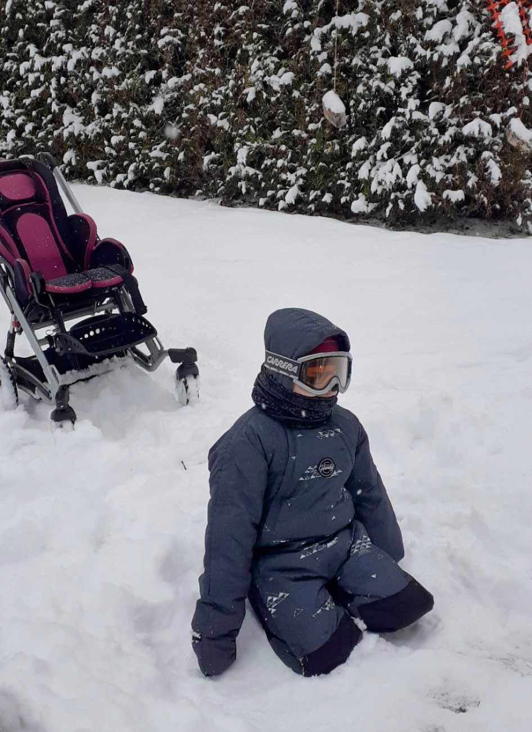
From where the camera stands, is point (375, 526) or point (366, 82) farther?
point (366, 82)

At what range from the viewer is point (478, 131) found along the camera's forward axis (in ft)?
19.2

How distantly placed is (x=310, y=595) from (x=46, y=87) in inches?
346

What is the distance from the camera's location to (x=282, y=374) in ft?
6.58

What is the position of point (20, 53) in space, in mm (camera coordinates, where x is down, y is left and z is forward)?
(-4481, 3518, 8859)

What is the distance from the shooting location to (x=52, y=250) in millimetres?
4074

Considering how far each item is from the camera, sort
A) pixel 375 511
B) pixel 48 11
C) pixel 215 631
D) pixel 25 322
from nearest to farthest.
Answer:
pixel 215 631 → pixel 375 511 → pixel 25 322 → pixel 48 11

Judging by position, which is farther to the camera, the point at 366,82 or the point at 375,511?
the point at 366,82

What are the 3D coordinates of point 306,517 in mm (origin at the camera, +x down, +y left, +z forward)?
(509, -137, 2074)

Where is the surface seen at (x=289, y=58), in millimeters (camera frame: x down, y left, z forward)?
(-3334, -253, 6699)

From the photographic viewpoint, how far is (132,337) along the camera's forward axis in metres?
3.61

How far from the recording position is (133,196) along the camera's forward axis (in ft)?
26.5

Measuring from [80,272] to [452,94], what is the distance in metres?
4.13

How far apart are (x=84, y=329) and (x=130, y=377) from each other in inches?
18.1

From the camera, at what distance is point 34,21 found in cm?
863

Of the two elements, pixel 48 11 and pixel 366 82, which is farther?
pixel 48 11

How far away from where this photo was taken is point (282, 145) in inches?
270

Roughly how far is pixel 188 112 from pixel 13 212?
162 inches

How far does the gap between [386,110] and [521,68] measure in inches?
50.5

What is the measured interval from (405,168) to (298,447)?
4942 mm

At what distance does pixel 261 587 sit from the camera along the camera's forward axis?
2053mm

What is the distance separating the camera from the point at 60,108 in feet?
28.3

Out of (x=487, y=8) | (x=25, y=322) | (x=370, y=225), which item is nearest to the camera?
(x=25, y=322)
